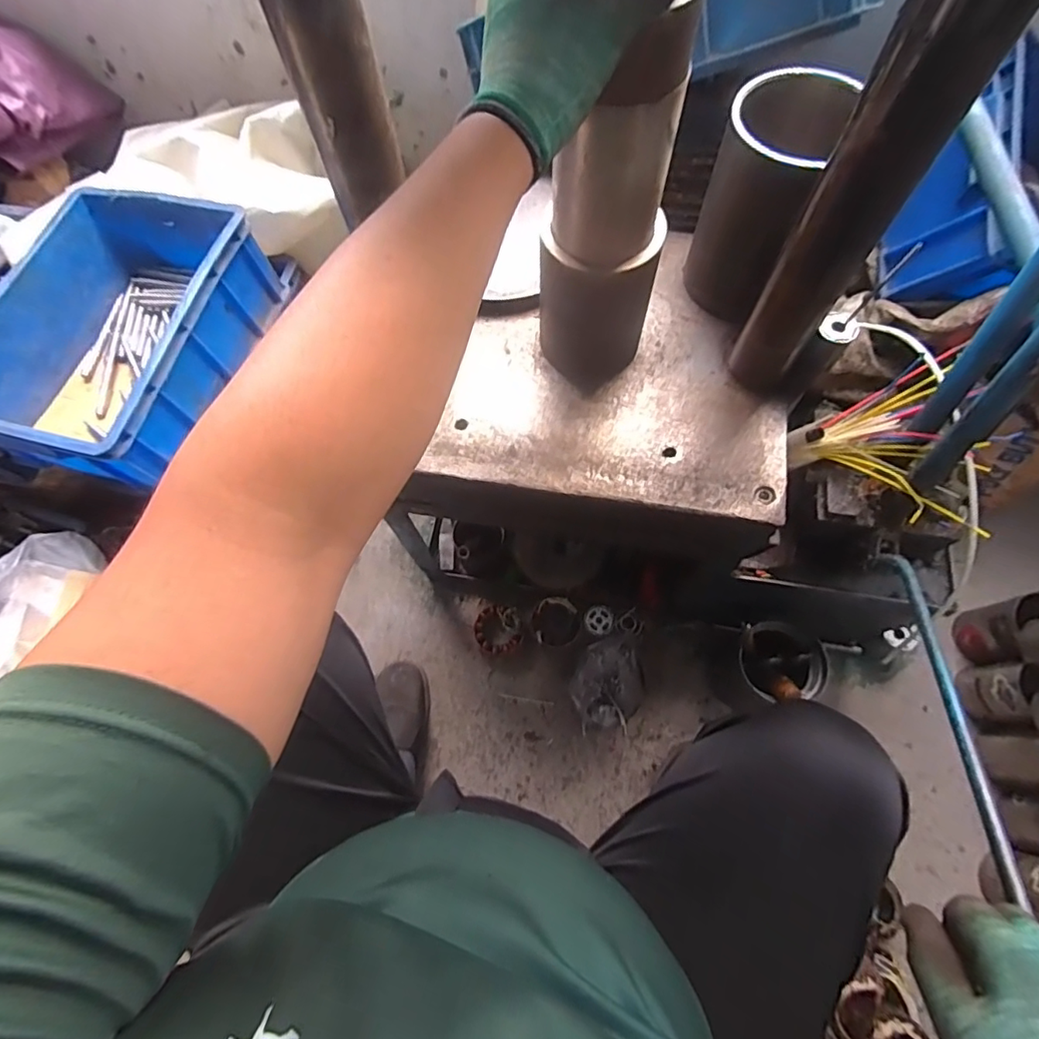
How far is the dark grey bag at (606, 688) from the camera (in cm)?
86.4
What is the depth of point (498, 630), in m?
0.896
